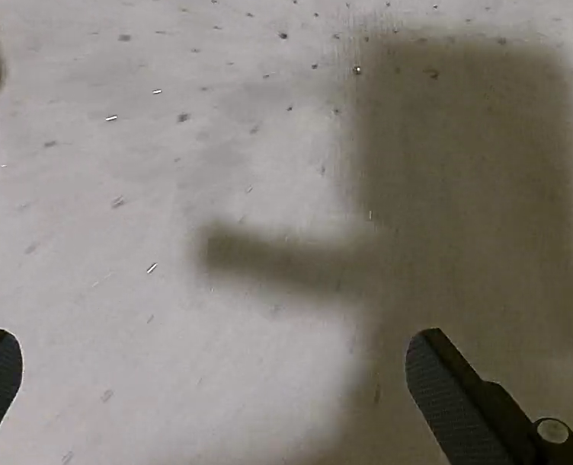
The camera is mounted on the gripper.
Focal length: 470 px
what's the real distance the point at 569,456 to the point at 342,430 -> ~14.1 cm
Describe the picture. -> A pale grey surface is seen from close up, with blurry shadows across it and black gripper tips at the lower left and lower right.
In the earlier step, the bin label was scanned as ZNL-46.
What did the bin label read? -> The bin label read ZNL-46.
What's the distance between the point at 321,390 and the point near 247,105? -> ~12.7 cm
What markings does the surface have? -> The pale grey surface is scattered with small dark and shiny specks.
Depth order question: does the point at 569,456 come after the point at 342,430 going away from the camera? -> No
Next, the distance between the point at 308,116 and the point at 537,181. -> ~10.8 cm
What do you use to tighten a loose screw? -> A screwdriver
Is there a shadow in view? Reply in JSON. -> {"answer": "yes"}
